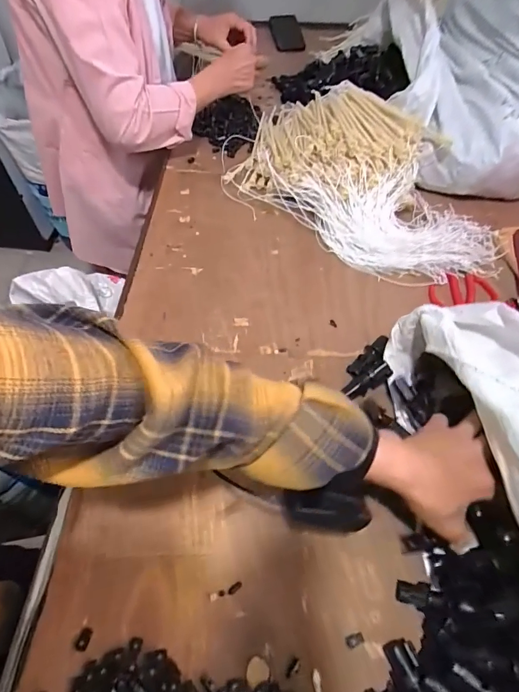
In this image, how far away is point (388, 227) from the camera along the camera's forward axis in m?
0.60

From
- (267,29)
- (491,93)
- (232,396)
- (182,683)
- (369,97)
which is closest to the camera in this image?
(232,396)

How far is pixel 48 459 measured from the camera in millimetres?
244

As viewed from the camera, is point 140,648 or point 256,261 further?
point 256,261

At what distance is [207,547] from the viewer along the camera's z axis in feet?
1.24

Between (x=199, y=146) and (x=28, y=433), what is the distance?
0.73m

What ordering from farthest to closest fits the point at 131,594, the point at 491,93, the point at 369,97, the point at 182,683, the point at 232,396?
the point at 369,97
the point at 491,93
the point at 131,594
the point at 182,683
the point at 232,396

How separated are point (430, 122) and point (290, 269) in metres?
0.36

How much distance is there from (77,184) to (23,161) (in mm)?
462

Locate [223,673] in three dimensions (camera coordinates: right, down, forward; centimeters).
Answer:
(-3.0, 26.8, 32.2)

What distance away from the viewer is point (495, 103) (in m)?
0.64

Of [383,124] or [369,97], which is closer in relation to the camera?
[383,124]

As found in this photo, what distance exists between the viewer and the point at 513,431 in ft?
0.98

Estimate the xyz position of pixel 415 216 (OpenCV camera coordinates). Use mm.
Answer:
(266, -221, 671)

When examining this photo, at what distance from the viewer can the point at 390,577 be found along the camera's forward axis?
36.7 cm

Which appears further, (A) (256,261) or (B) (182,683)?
(A) (256,261)

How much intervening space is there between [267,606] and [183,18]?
1.05 m

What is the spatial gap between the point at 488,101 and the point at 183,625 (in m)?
0.84

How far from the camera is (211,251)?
610 mm

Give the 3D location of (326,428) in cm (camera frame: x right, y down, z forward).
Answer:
(5.0, 6.1, 29.1)

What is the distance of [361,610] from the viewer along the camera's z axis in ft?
1.16

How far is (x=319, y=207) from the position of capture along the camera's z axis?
0.63 meters

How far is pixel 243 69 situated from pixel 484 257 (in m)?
0.58
